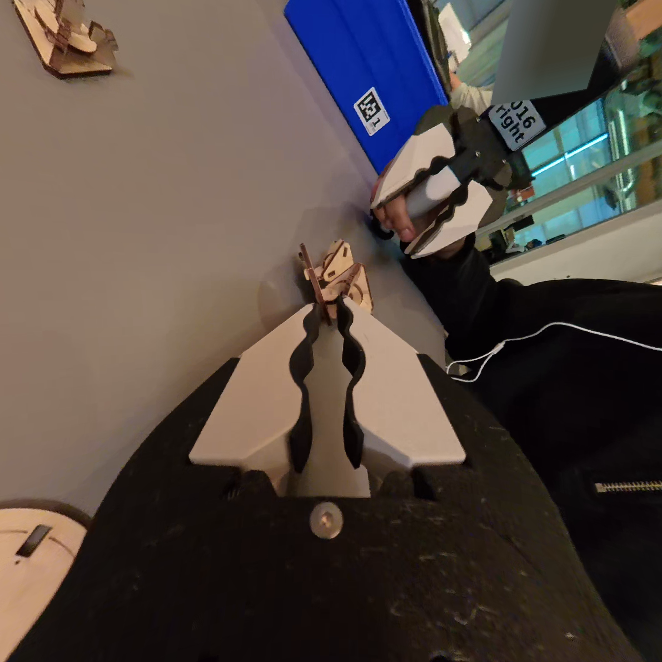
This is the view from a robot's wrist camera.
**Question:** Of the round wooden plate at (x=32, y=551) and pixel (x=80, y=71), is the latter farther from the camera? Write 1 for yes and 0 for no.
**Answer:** 1

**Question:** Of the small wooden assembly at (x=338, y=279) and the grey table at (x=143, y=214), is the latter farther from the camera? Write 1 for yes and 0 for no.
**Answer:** 0

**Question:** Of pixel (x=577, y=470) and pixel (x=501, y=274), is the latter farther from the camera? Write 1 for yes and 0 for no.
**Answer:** 1

